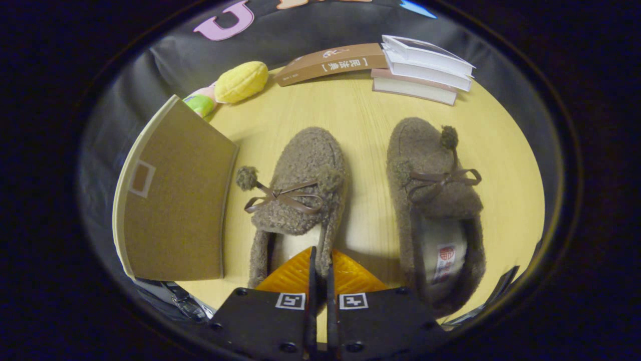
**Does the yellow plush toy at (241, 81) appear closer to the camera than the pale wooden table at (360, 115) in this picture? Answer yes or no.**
No.

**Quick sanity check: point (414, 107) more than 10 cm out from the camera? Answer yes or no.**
Yes.

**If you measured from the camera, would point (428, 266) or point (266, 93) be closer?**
point (428, 266)

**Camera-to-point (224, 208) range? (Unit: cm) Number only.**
22.8

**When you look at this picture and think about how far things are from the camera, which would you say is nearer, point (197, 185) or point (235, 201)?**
point (197, 185)

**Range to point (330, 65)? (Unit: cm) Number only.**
25.2

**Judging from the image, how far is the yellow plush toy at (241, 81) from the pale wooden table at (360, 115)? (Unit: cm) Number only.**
31.3

